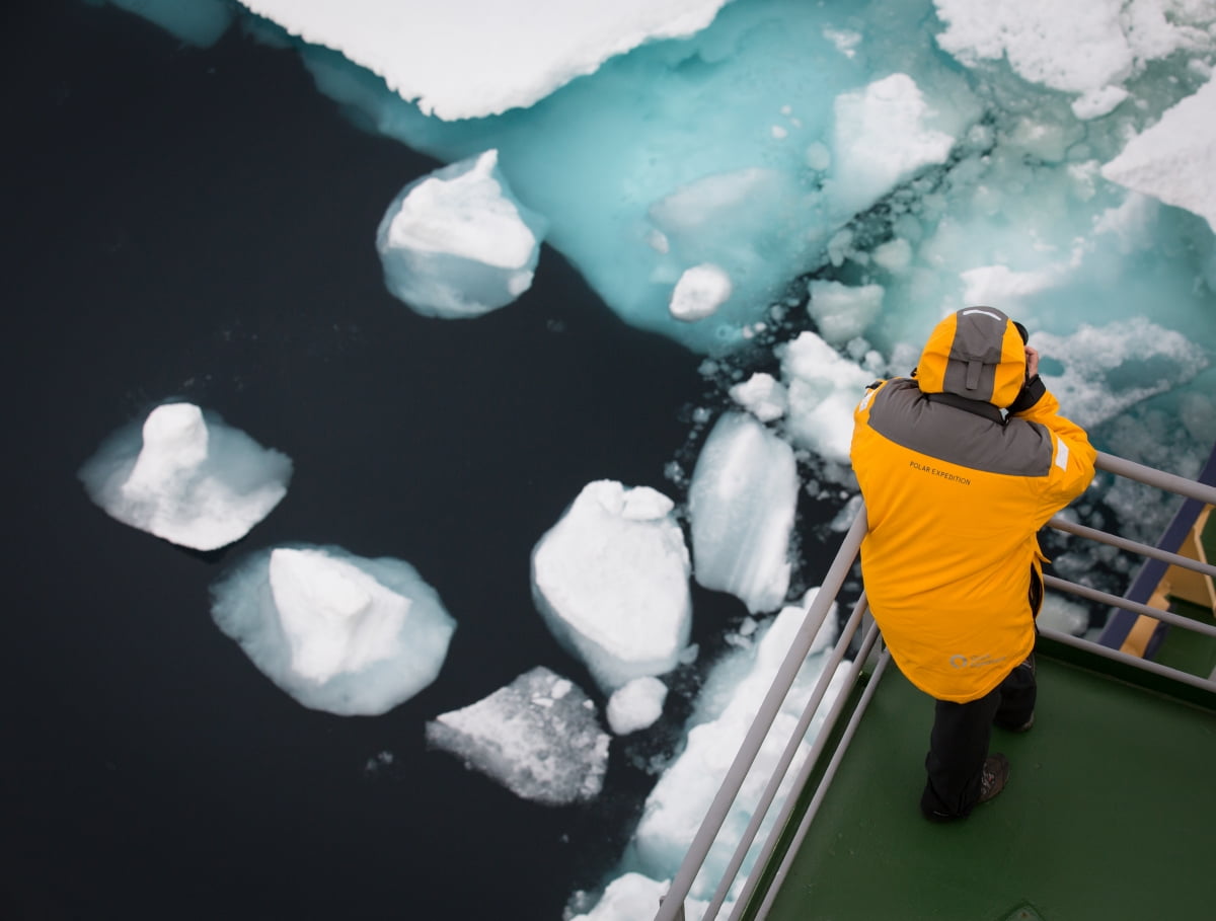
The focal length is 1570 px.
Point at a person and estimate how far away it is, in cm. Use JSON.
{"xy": [963, 536], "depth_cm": 425.6}
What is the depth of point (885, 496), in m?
4.296
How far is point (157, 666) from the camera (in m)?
6.146
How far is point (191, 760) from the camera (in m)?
5.960
